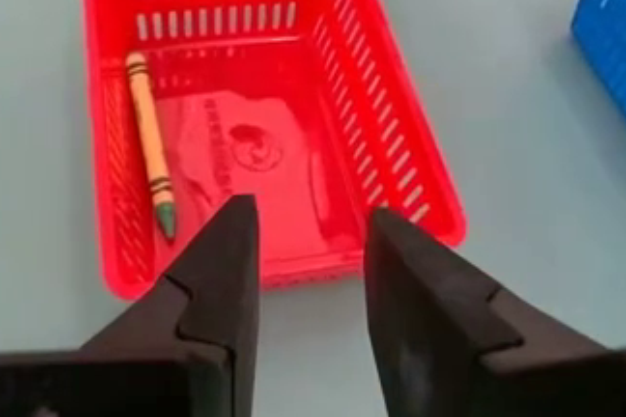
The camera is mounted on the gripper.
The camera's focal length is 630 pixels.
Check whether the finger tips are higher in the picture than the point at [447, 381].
yes
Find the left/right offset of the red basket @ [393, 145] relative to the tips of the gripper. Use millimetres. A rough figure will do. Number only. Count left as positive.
-40
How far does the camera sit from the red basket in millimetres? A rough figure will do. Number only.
235
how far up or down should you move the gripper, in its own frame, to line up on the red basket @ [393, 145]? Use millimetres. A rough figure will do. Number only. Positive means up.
-33
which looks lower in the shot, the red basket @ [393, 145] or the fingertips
the fingertips
